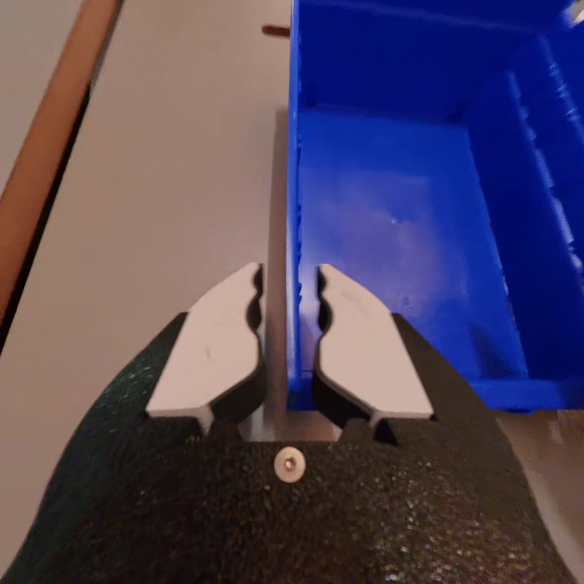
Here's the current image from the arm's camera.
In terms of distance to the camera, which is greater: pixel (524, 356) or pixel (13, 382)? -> pixel (524, 356)
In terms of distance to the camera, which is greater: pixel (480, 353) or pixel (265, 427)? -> pixel (480, 353)
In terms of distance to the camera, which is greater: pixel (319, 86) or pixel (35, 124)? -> pixel (319, 86)
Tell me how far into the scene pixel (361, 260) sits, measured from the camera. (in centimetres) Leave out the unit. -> 21.7
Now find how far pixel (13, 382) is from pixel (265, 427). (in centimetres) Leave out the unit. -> 16.7
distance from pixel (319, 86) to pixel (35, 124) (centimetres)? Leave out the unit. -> 24.2
